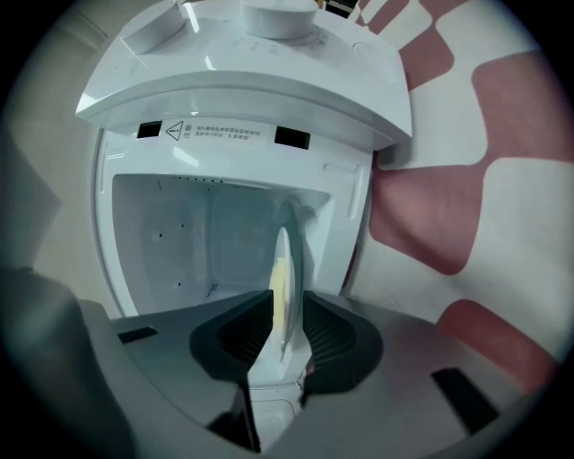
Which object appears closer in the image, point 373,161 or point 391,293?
point 391,293

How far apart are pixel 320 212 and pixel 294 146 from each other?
55mm

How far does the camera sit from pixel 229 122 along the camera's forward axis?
0.067 meters

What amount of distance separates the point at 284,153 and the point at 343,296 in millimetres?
146

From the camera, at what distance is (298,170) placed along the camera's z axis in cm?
8.2

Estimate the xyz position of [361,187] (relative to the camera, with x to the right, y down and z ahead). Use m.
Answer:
(0.056, -0.030, 0.093)

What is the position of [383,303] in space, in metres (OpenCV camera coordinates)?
(0.074, 0.059, 0.083)

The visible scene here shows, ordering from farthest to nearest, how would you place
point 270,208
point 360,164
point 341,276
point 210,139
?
point 270,208 > point 341,276 > point 360,164 > point 210,139

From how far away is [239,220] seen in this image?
1.052ft

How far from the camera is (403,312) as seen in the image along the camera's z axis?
0.066 meters

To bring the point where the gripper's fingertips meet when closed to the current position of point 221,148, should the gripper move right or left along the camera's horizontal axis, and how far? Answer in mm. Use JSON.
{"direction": "left", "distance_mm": 33}

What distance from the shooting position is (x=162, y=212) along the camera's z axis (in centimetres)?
15.3

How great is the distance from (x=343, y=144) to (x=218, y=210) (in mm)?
299

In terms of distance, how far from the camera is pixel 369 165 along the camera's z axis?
0.090 metres

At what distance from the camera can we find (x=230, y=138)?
7.0cm

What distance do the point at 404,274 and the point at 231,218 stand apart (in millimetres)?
328

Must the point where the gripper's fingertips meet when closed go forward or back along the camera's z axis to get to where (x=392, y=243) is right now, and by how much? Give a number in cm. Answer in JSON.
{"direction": "back", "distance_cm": 2.0}

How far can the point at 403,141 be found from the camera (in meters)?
0.063

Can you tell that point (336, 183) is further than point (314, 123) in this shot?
Yes

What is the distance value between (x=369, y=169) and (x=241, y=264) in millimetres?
352

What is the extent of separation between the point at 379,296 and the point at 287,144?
0.130 m

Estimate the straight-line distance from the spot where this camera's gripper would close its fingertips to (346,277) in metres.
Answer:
0.073

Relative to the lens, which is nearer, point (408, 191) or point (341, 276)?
point (408, 191)

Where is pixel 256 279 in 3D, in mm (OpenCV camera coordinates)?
(-89, 151, 368)

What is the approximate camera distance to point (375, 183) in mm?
104

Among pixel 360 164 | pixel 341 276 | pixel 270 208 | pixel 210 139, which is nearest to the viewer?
pixel 210 139

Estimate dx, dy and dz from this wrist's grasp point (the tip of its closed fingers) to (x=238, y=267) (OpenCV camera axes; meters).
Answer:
(-0.129, 0.058, 0.241)
